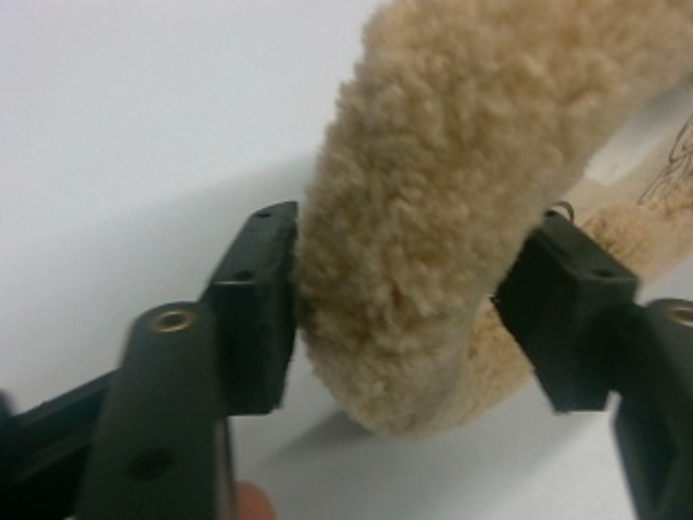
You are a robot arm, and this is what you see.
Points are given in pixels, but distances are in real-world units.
As the crow flies, the spot at pixel [345, 170] to the spot at pixel [234, 122] is 11.8 cm.
Looking through the camera, the spot at pixel [269, 352] is about 8.1 cm away.
In terms of distance to the camera, between the spot at pixel [488, 152] and the spot at pixel [182, 163] the larger belongs to the spot at pixel [182, 163].
Of the spot at pixel [118, 68] and the spot at pixel [345, 170], the more distant from the viewpoint is the spot at pixel [118, 68].
Measured from the camera, the spot at pixel [234, 122] is 18.2 cm away.
The spot at pixel [533, 85] lies at roughly 6.7 cm from the camera.
